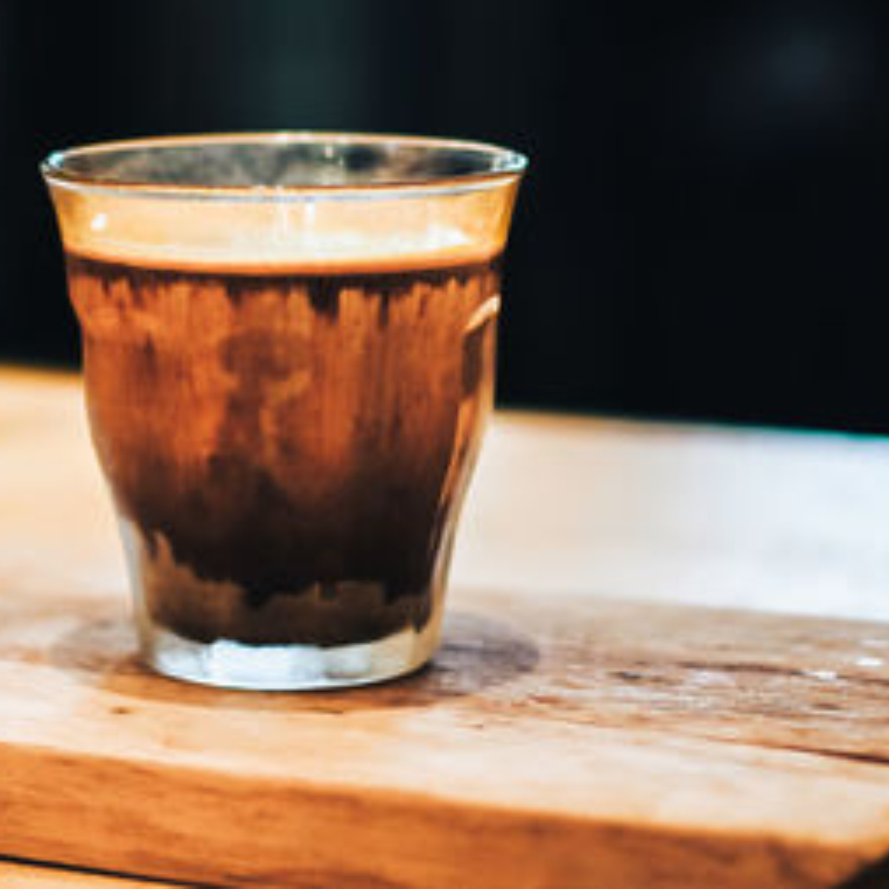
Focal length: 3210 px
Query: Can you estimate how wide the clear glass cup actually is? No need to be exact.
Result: 9 cm
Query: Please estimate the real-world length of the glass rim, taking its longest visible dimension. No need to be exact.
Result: 8 cm
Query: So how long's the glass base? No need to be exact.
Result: 5 cm
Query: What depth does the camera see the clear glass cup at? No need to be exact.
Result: 52 cm
